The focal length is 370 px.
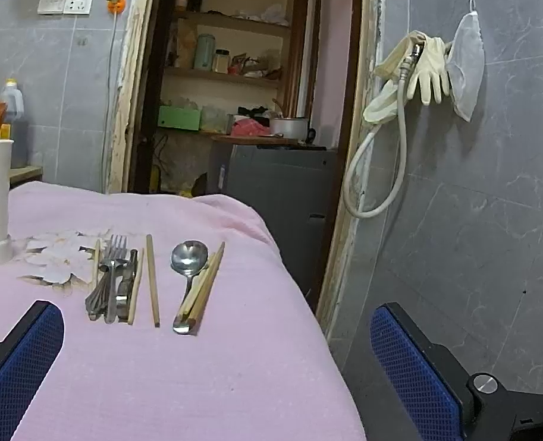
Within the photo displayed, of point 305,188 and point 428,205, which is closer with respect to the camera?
point 428,205

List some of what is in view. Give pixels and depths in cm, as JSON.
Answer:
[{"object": "metal spoon", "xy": [188, 262], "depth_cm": 38.5}, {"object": "open doorway", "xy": [247, 69], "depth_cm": 220.1}]

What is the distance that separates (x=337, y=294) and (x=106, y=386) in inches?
41.33

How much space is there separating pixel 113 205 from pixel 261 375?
0.463 m

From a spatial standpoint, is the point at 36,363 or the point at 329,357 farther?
the point at 329,357

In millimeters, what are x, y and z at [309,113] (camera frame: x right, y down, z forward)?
(236, -628, 2099)

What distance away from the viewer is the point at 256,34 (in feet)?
7.204

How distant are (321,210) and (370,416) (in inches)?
33.27

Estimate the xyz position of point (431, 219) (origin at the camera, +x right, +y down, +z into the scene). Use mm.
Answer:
(425, 3, 903)

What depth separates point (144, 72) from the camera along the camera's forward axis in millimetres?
1028

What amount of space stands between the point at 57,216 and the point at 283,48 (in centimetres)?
210.8

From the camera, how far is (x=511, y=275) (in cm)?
60.7

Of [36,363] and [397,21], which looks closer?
[36,363]

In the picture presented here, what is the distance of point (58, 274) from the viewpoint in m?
0.311

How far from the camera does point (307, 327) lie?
0.318 metres

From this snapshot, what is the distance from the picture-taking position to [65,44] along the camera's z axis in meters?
0.825

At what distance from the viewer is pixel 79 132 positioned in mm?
901

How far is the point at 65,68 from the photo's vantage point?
0.844 metres
